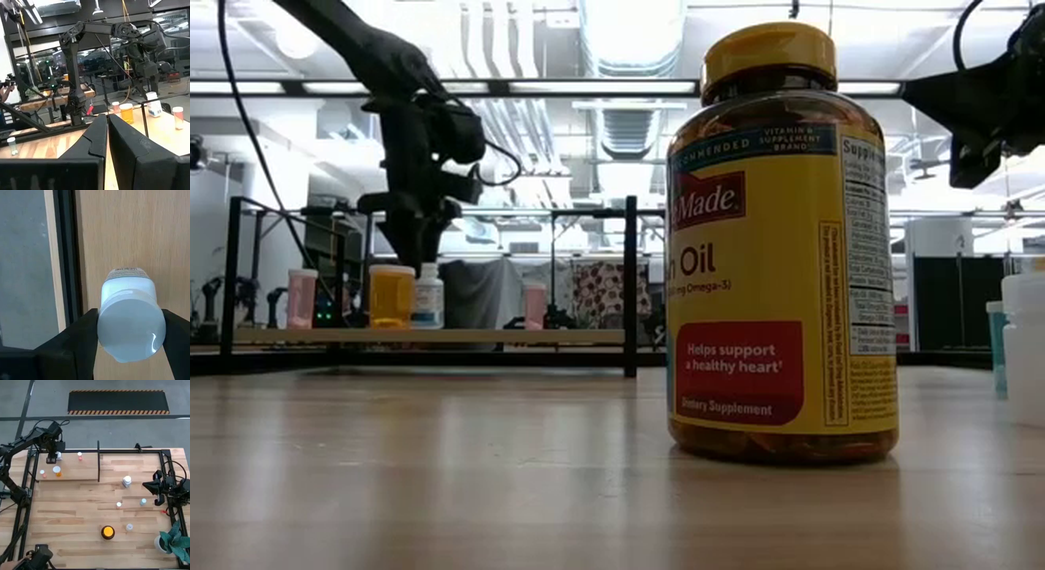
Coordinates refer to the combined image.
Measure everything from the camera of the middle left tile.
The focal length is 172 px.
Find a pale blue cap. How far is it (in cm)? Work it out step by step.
Position in the image: (129, 321)
Opposite edges: (128, 290), (133, 361)
Apparent size = √((133 − 128)² + (361 − 290)²) = 71 px
Physical size ≈ 4.0 cm
Depth = focal length × physical size / apparent size = 172 × 4.0 / 71 = 9.7 cm
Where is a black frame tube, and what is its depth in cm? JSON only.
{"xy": [66, 253], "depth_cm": 20.5}
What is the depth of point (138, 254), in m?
0.166
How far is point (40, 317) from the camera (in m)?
1.179
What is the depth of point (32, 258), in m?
1.080
